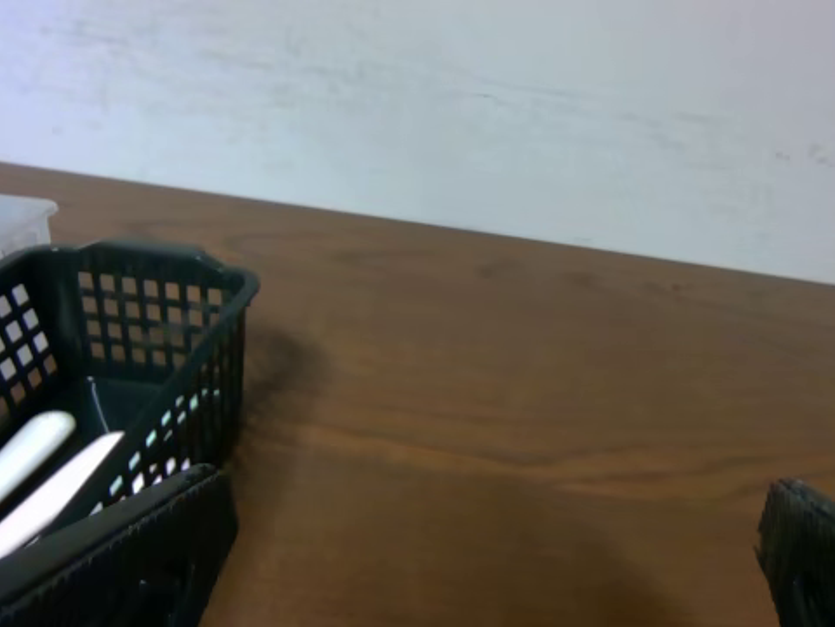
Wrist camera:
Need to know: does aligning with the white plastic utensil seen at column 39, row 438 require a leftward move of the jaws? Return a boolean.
true
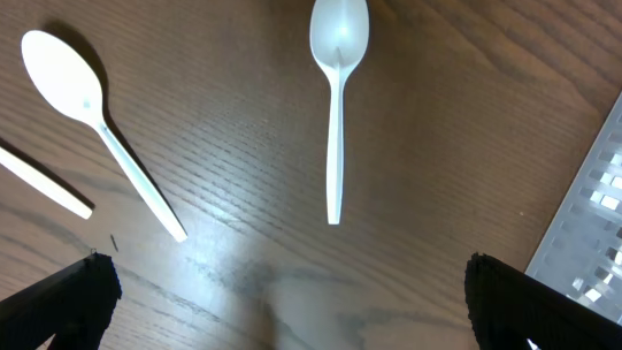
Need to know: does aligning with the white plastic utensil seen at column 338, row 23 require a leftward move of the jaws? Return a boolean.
false
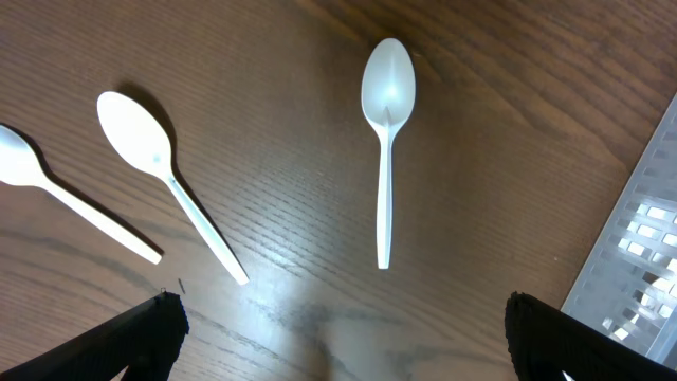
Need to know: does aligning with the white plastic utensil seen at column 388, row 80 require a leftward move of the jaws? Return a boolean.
false
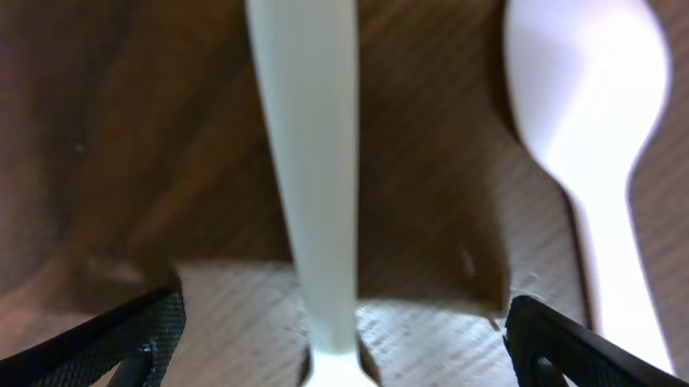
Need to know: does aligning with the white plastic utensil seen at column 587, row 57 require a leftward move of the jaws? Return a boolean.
false
